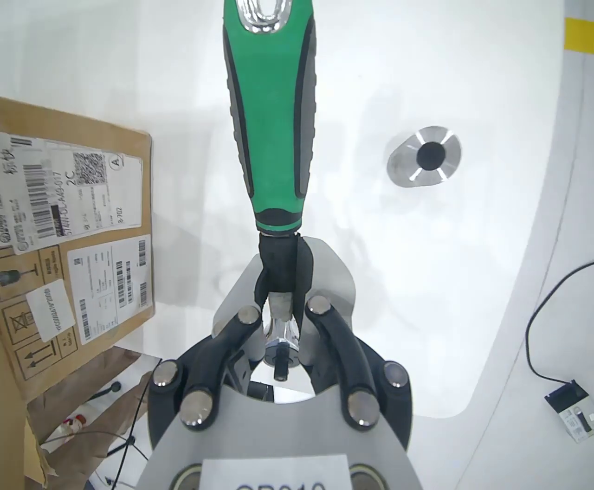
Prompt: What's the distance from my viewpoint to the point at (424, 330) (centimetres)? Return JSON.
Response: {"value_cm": 22.4}

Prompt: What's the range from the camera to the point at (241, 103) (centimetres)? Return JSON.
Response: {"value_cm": 7.1}

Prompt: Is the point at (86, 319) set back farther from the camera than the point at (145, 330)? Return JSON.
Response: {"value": false}

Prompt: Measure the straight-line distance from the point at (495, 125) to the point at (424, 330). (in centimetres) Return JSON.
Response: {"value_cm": 19.6}

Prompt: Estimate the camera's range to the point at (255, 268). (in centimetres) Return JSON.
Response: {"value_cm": 11.0}

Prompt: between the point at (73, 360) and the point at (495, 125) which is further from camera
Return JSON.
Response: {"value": "point at (73, 360)"}

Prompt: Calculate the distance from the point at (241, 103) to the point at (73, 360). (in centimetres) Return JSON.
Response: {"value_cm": 27.6}

